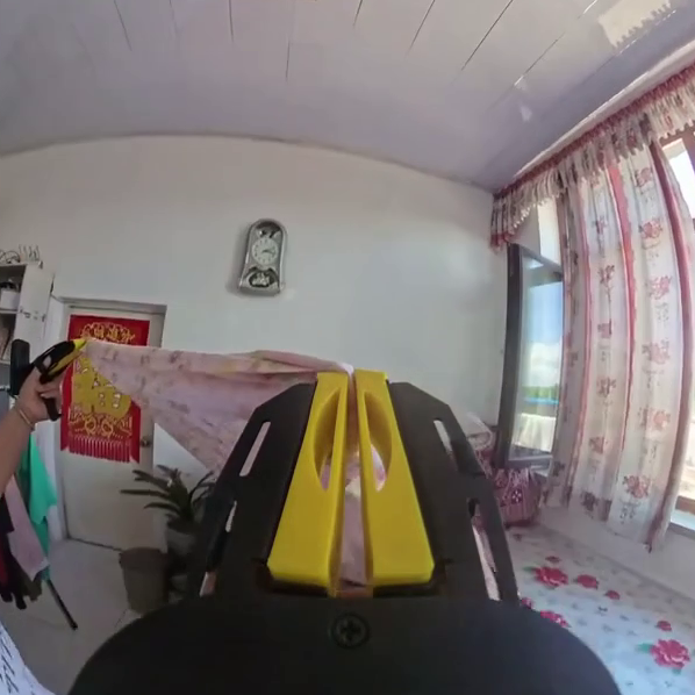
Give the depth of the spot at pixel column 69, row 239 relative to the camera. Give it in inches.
About 73.1 in.
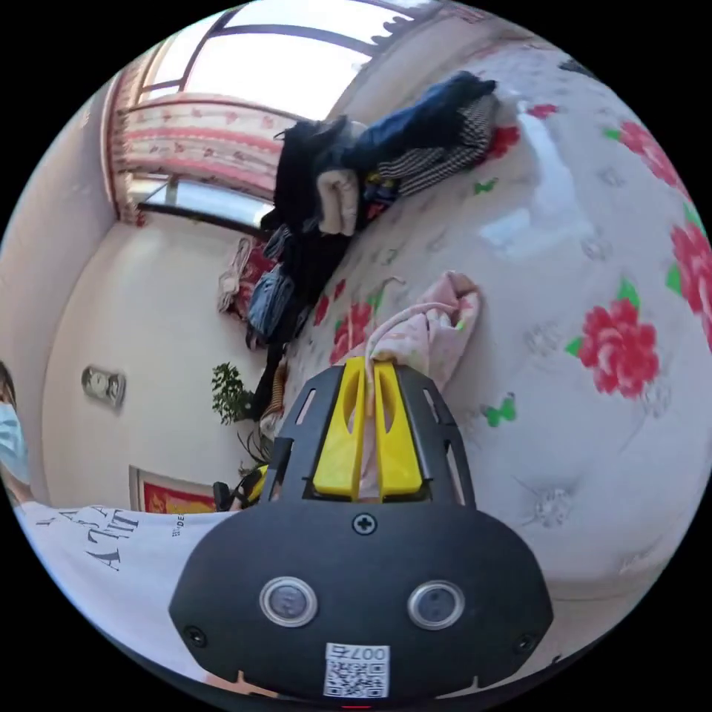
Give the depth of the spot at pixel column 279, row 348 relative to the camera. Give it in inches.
About 56.6 in.
